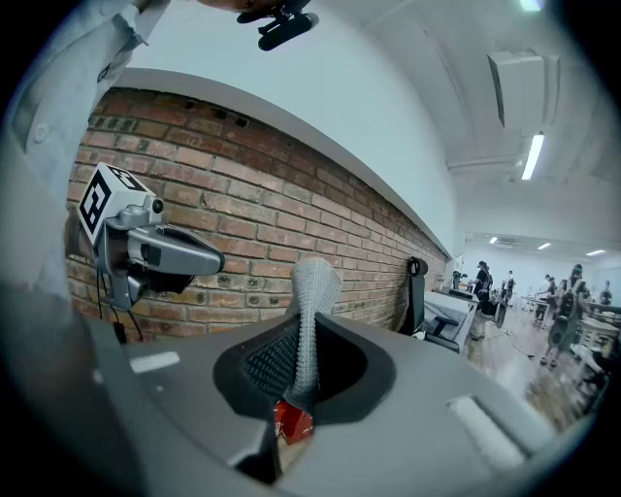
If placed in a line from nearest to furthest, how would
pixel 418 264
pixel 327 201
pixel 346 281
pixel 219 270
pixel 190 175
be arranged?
pixel 219 270 → pixel 190 175 → pixel 327 201 → pixel 346 281 → pixel 418 264

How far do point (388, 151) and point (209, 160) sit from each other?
78.4cm

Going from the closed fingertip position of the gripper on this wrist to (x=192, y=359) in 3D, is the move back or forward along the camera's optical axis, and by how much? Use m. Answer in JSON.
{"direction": "back", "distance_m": 0.069}

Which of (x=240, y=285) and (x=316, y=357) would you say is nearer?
(x=316, y=357)

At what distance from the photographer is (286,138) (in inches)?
19.41

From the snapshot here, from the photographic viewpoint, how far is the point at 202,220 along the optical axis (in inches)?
14.96

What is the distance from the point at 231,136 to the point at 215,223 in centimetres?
29.7

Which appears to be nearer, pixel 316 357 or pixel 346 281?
pixel 316 357

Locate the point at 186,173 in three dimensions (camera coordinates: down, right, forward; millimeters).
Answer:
(-209, -367, 335)

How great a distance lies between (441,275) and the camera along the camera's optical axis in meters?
2.203

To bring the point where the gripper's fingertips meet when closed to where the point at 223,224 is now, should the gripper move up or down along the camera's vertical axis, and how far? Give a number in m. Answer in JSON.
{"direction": "up", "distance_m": 0.111}

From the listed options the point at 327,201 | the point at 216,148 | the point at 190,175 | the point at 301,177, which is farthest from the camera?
the point at 327,201

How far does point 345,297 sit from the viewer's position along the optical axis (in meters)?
0.753

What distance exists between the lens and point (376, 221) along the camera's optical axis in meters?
0.850

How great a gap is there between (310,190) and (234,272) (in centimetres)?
42.0

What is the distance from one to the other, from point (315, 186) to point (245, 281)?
0.456 m

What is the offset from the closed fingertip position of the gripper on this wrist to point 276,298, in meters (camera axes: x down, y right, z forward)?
(0.158, -0.124, 0.427)

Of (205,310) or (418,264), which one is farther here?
(418,264)

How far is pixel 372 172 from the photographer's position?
0.570 m

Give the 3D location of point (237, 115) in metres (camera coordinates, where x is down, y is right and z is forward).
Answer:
(-0.444, -0.254, 0.383)

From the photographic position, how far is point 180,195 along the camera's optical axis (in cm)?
33.6

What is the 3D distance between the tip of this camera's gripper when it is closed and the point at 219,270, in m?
0.100

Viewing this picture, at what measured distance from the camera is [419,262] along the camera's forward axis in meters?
1.073

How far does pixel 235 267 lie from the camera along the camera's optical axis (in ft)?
1.465

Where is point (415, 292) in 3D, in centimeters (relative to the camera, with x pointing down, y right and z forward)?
(40.6, 86.9, 102.3)

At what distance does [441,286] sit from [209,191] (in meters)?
3.372

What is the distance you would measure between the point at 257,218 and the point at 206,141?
0.310 m
